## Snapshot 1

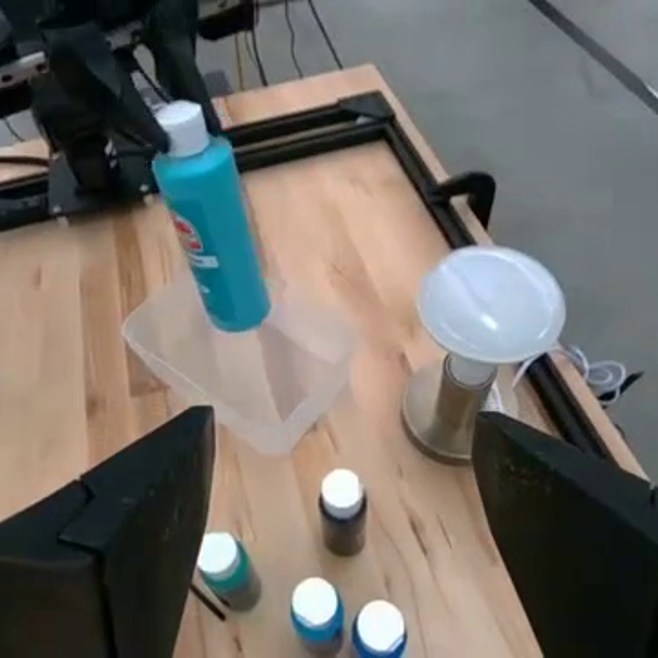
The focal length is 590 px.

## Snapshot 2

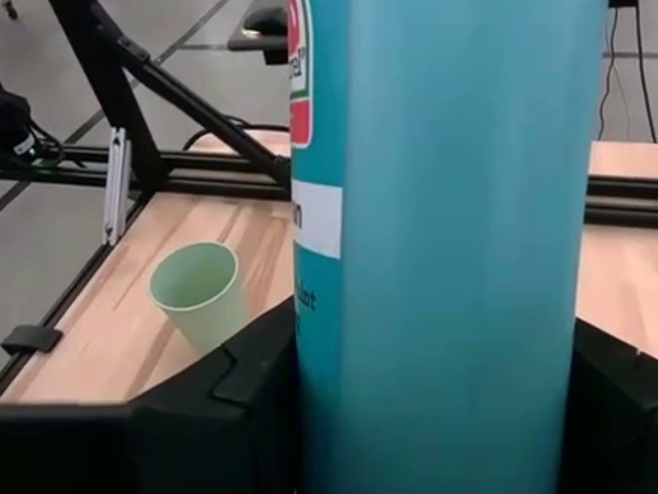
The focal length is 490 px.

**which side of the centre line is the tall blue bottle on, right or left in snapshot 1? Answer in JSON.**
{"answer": "left"}

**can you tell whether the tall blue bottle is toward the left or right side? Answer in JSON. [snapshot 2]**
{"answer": "right"}

